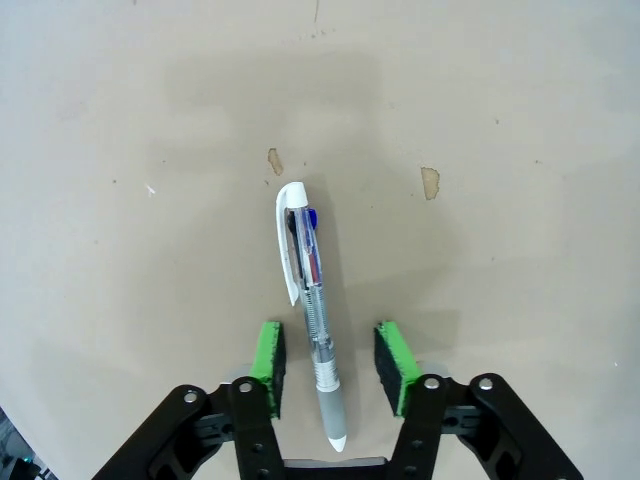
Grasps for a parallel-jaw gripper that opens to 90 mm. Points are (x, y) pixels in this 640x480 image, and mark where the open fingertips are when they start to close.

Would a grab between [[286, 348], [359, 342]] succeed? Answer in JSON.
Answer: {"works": true}

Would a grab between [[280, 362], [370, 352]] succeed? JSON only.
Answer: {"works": true}

